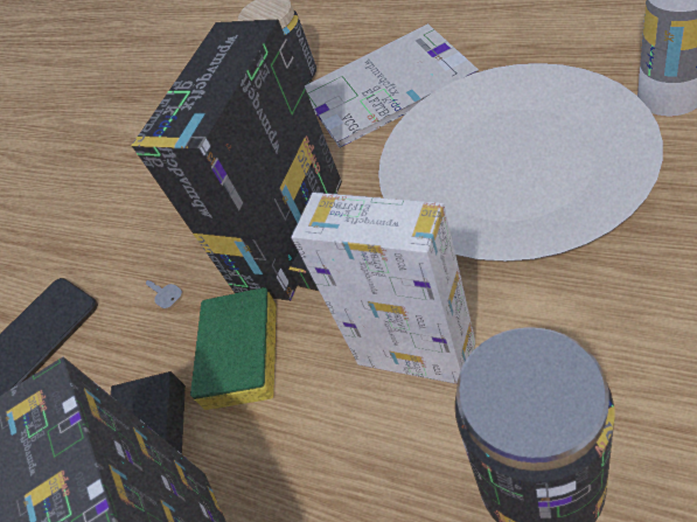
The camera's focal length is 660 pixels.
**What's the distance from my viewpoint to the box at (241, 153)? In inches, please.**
About 20.5 inches.

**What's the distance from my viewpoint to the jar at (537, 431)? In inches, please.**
About 13.4 inches.

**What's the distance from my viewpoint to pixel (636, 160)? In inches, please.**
About 23.5 inches.

